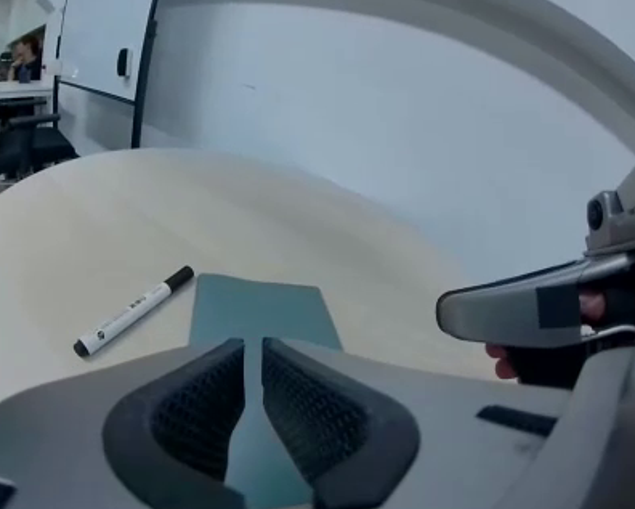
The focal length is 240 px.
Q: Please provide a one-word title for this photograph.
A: Tabletop
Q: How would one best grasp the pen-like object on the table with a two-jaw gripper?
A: Across the middle of its barrel.
Q: depth from camera for the marker seen at 133,310
[mm] Return JSON.
A: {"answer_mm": 183}
Q: So is the spot at 376,368 further from the camera than 200mm, would you say? Return JSON.
A: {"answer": false}
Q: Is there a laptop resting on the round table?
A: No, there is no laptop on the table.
